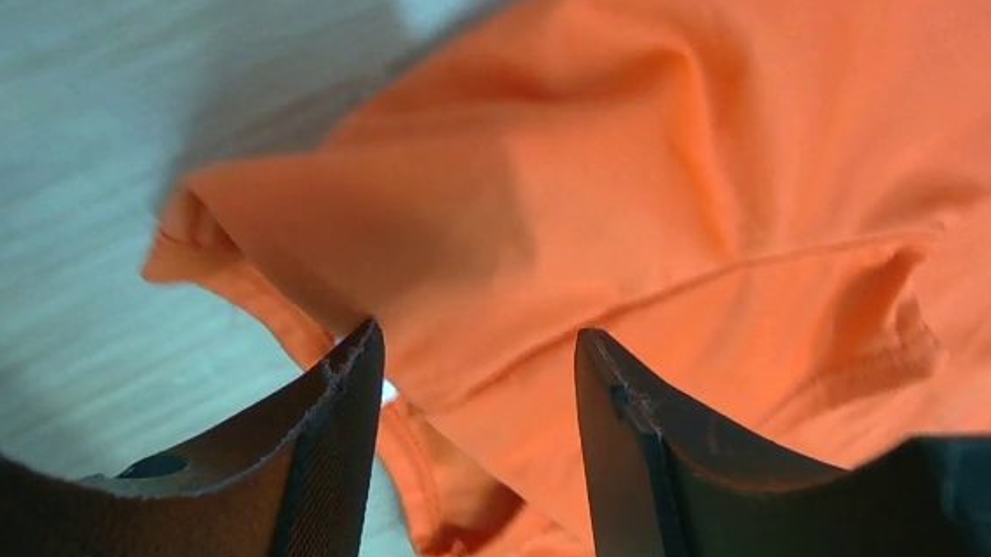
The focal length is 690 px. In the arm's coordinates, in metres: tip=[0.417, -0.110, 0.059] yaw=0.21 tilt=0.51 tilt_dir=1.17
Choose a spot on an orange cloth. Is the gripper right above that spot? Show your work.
Orange cloth: pixel (754, 147)
Where the gripper would land: (454, 282)
Gap right in the picture ≈ 0.085 m
Gap up in the picture ≈ 0.026 m
Picture right, in the arm's axes = (cos(yaw), sin(yaw)) = (cos(0.21), sin(0.21)) = (0.978, 0.208)
Picture up, in the arm's axes = (-sin(yaw), cos(yaw)) = (-0.208, 0.978)
Move = gap right · picture right + gap up · picture up = 0.085 · (0.978, 0.208) + 0.026 · (-0.208, 0.978) = (0.078, 0.043) m
Target = tip + move = (0.417, -0.110) + (0.078, 0.043) = (0.495, -0.067) m
Distance to move = √(0.078² + 0.043²) = 0.089 m
Lined up (within 0.02 m)? 0.089 ≥ 0.02, so no
